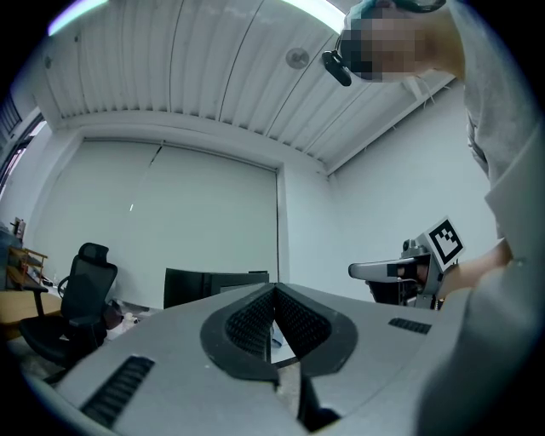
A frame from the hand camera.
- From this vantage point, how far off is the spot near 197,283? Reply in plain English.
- About 0.38 meters.
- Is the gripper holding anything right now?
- No object can be clearly seen held between the gripper's jaws.
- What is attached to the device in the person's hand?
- A black-and-white square marker
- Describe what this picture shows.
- A wide-angle view past a gripper's dark jaws shows a white-walled room with a black office chair, a dark monitor, and a person on the right, face blurred, holding a device with a black-and-white square marker.
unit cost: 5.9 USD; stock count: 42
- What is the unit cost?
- 5.9 USD
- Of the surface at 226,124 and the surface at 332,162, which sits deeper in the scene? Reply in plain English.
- The surface at 332,162 is farther.
